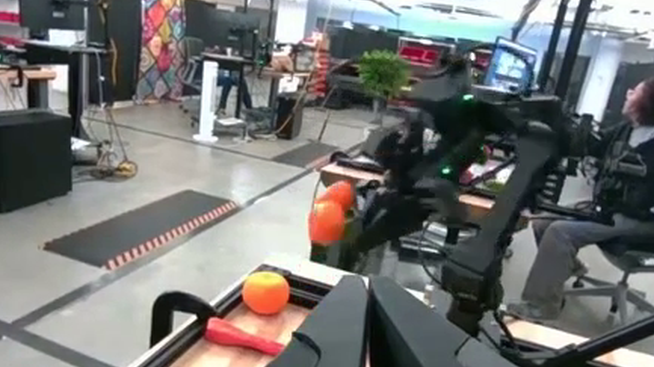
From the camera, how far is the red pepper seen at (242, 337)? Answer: 70.1 centimeters
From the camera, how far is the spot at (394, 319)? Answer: 7.9 centimeters
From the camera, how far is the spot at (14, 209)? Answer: 315.8 centimeters
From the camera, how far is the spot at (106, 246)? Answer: 286.1 centimeters
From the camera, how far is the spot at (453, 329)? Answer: 7.5 centimeters
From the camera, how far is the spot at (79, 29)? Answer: 416.6 centimeters
